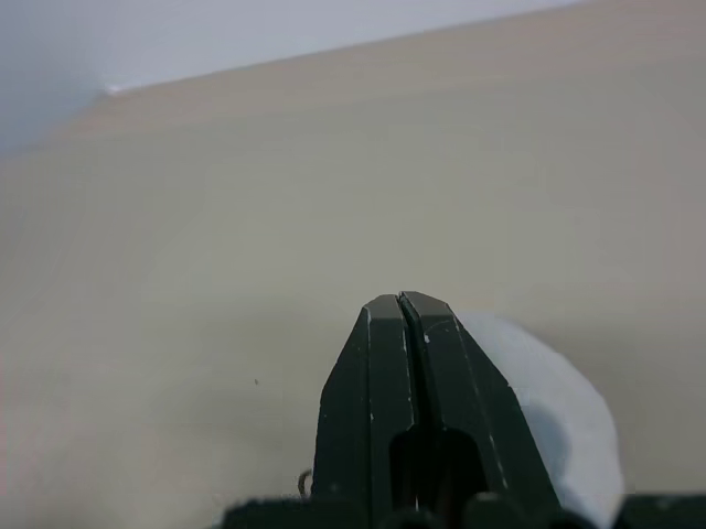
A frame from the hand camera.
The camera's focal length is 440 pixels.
Query: Along the viewing direction, how far away is the spot at 475,378 (inches)?
Result: 2.6 inches
Query: In the actual world, the spot at 332,392 is how far from the spot at 377,353 (inches)?
Result: 0.4 inches
Query: Say the depth of the spot at 414,362. Answer in inches.
Result: 2.8 inches
Query: What depth does the camera see the spot at 412,364 at (inches)?
Result: 2.8 inches
